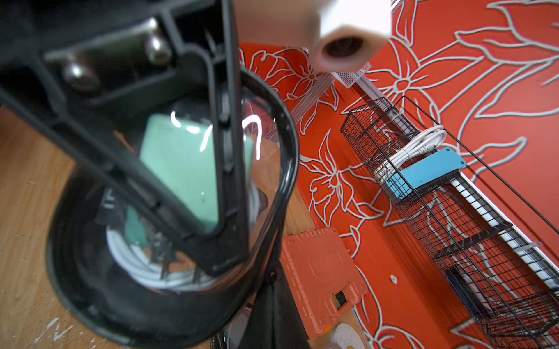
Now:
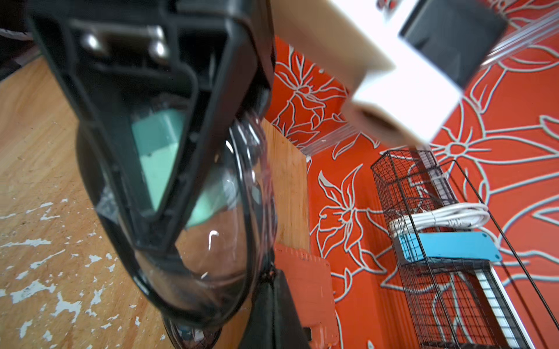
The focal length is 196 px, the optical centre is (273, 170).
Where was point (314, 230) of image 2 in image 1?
[310, 206]
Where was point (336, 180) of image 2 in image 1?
[312, 152]
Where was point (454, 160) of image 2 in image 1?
[403, 95]
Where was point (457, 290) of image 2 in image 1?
[442, 202]
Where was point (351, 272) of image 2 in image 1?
[356, 227]
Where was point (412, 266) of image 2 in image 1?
[404, 201]
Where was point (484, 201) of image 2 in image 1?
[437, 121]
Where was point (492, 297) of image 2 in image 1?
[468, 196]
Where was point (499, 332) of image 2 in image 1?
[482, 220]
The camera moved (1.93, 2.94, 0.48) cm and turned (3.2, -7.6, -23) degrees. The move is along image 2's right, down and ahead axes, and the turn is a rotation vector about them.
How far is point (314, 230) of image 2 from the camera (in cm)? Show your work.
In image 1: (310, 206)
Lens distortion: small
Without the rotation = (310, 206) rotated by (-3.2, 7.6, 23) degrees = (318, 236)
Disparity in y = 236 - 230 = 6 px, too small to triangulate
Depth by eye: about 70.8 cm
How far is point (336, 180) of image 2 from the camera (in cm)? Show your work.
In image 1: (312, 152)
Lens distortion: small
Without the rotation = (312, 152) rotated by (-3.2, 7.6, 23) degrees = (341, 185)
Disparity in x = 341 - 336 = 5 px, too small to triangulate
Depth by eye: about 74.2 cm
